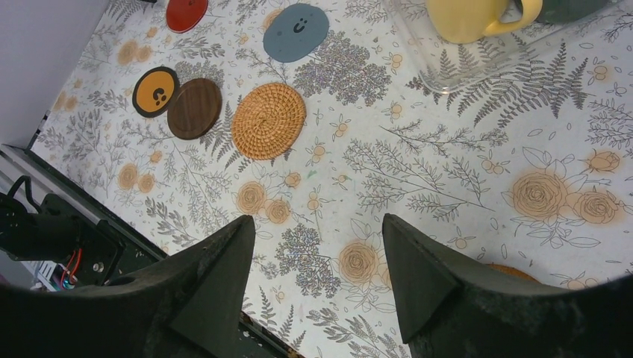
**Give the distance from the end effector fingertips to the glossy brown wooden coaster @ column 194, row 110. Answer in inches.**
14.0 inches

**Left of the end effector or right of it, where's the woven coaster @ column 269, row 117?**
left

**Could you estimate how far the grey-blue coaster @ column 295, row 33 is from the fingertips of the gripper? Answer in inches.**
13.2 inches

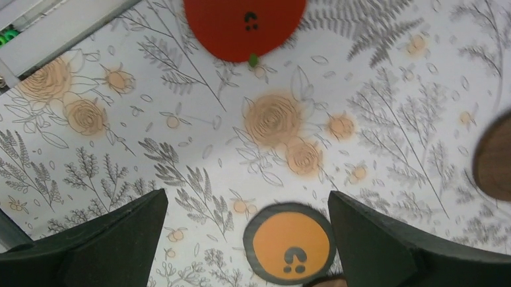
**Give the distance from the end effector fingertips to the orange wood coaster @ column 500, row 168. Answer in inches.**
9.5 inches

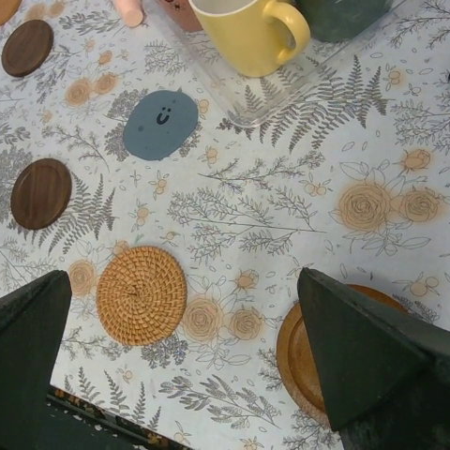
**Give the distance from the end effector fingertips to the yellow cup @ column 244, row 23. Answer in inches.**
10.3 inches

